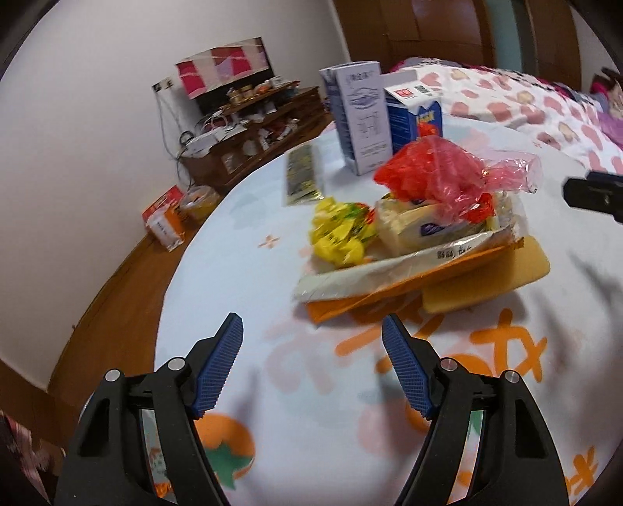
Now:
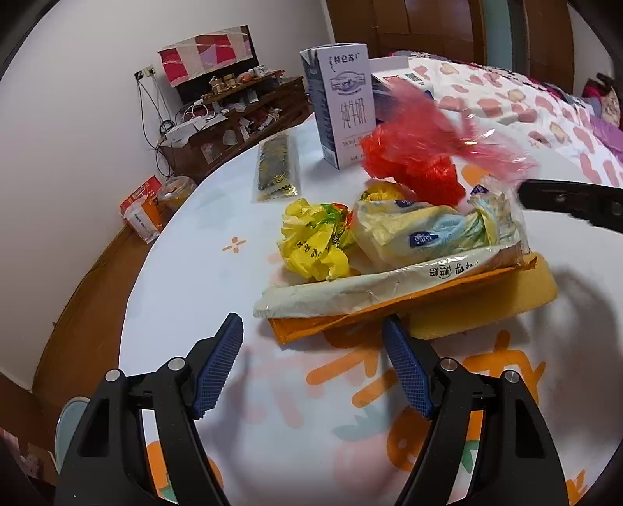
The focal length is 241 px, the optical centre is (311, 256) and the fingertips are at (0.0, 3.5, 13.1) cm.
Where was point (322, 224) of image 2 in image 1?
[345, 218]
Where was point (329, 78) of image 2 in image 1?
[347, 94]
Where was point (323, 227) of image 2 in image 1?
[346, 221]
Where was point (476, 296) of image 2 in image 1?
[479, 273]
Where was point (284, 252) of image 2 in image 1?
[312, 239]
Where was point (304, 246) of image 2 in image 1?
[329, 235]
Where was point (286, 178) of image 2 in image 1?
[313, 184]
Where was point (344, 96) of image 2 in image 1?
[361, 110]
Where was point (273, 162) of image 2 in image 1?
[299, 170]
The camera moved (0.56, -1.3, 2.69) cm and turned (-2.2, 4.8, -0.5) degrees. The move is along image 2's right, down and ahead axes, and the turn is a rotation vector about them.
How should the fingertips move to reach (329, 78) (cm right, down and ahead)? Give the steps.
Same point in image 1: (347, 94)
Lens distortion: too large to triangulate
Estimated depth ≈ 17.3 cm
Right of the camera ≈ 1.7 cm
Down from the camera ≈ -16.0 cm
Offset = (right, down, depth) − fingertips = (1.7, -16.0, 17.3) − (0.0, 3.5, 13.1) = (1.7, -19.5, 4.2) cm
Would closing now pinch that exact spot? no
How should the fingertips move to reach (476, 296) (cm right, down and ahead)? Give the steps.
Same point in image 1: (479, 273)
Lens distortion: too large to triangulate
Estimated depth ≈ 9.6 cm
Right of the camera ≈ 8.1 cm
Down from the camera ≈ 1.9 cm
Offset = (right, down, depth) − fingertips = (8.1, 1.9, 9.6) − (0.0, 3.5, 13.1) = (8.1, -1.6, -3.5) cm
Would closing now pinch that exact spot? no
